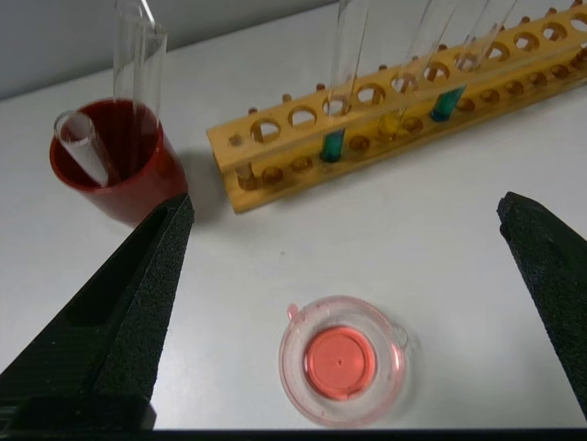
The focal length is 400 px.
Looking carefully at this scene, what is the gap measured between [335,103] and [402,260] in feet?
0.481

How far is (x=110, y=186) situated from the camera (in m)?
0.283

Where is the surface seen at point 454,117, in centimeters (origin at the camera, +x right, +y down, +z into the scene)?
(15.9, -10.1, 37.9)

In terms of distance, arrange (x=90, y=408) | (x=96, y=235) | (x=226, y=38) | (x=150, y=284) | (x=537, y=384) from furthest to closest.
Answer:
(x=226, y=38) > (x=96, y=235) > (x=537, y=384) > (x=150, y=284) > (x=90, y=408)

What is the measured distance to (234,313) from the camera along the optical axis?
33.2 centimetres

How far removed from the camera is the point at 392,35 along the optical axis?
1.444ft

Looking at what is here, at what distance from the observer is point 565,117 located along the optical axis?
388 millimetres

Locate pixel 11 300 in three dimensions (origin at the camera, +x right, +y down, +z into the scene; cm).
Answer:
(-24.0, 6.8, 34.8)

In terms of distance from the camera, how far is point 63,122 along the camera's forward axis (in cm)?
20.2

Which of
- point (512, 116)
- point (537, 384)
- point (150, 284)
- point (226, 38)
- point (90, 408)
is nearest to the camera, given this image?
point (90, 408)

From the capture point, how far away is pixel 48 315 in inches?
13.42

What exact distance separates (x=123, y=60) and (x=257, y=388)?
253 mm

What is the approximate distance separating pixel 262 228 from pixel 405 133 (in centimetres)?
16.4

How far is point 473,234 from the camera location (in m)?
0.347

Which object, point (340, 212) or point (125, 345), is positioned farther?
point (340, 212)

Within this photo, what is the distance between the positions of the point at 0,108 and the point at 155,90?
0.885 ft

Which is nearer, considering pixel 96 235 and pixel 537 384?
pixel 537 384

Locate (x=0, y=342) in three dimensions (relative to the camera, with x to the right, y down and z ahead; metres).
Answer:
(-0.239, 0.100, 0.335)

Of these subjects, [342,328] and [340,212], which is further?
[340,212]

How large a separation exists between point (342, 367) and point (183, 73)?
13.40 inches

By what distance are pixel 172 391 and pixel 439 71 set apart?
33.3 centimetres

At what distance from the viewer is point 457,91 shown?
13.21 inches

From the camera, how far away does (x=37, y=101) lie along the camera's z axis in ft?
1.407
